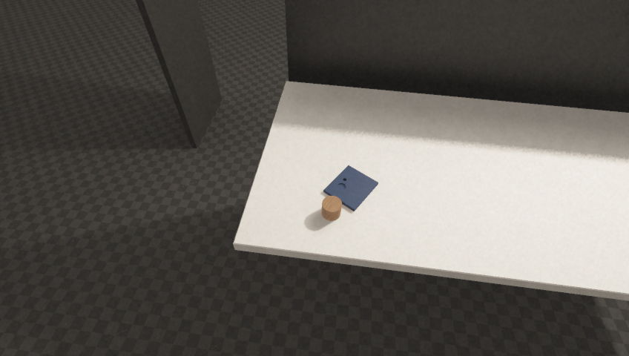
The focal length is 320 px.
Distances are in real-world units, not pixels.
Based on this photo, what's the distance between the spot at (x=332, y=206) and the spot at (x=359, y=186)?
4.2 inches
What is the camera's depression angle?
50°
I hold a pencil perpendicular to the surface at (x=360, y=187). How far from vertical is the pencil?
0°
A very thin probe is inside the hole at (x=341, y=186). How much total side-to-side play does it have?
0.8 inches
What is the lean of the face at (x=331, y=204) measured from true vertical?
90°
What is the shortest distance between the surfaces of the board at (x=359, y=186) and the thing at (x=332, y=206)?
0.5 inches
